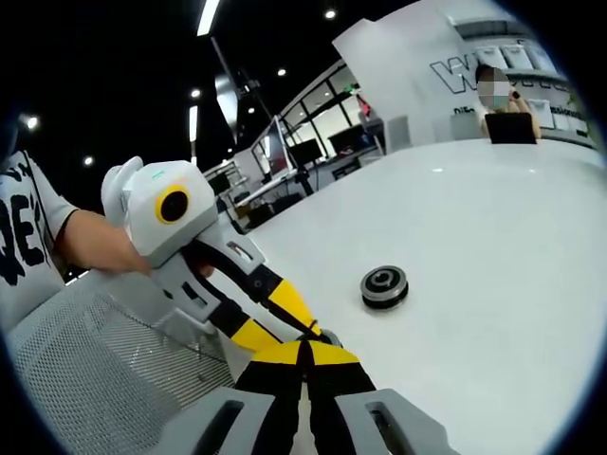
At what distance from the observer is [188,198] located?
122mm

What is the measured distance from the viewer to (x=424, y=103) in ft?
5.126

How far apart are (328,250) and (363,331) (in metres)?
0.166

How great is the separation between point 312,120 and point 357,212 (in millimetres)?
3719

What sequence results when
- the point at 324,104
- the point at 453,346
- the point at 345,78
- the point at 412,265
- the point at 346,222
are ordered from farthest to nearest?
1. the point at 324,104
2. the point at 345,78
3. the point at 346,222
4. the point at 412,265
5. the point at 453,346

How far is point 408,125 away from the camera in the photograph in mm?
1465

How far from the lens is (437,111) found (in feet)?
4.946

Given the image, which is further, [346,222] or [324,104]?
[324,104]

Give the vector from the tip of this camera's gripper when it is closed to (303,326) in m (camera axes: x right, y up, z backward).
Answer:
(-0.005, -0.001, -0.011)

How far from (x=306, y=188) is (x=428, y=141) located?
1.934 m

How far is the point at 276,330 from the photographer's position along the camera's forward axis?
19.0 centimetres

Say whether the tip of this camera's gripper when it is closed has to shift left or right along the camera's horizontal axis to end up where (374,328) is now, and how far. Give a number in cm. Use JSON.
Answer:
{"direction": "right", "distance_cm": 5.1}

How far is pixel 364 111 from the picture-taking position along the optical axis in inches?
78.65

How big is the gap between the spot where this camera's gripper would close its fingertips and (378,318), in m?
0.062

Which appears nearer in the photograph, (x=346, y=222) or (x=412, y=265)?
(x=412, y=265)

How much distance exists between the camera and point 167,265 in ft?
0.425

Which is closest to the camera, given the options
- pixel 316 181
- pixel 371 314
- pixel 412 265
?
pixel 371 314

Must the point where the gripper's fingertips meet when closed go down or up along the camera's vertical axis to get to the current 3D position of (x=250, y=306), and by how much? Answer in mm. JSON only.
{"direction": "down", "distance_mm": 25}

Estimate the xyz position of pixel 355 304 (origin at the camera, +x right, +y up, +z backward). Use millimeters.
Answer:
(47, -60, -178)

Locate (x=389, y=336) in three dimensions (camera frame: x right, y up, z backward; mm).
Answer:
(64, -72, -131)

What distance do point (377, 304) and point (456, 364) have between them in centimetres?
8.4

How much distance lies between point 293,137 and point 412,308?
438.4 centimetres

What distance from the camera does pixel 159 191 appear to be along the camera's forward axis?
103mm

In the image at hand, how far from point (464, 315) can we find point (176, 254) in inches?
8.97

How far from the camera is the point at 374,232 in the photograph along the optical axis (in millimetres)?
290

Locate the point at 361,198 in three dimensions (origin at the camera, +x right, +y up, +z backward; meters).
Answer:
(0.137, 0.103, -0.465)

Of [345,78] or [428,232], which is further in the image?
[345,78]
